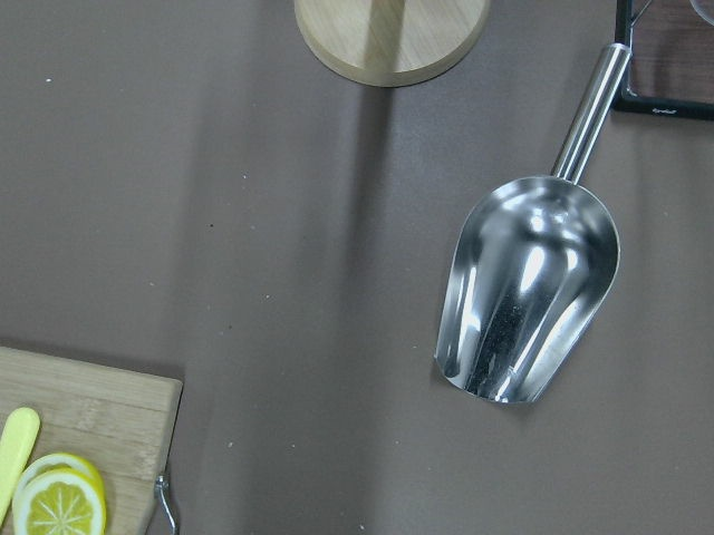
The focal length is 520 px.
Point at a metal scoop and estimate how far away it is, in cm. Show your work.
Location: (537, 256)
Endpoints: (497, 190), (617, 261)
Size in pixels = sqrt((617 - 497)^2 + (261 - 190)^2) = 139 px
True size ≈ 8.4 cm
Distance from the camera = focal length * true size / size in pixels = 520 * 8.4 / 139 = 31.4 cm
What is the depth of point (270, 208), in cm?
37.9
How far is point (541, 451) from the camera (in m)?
0.339
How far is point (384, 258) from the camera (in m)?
0.367
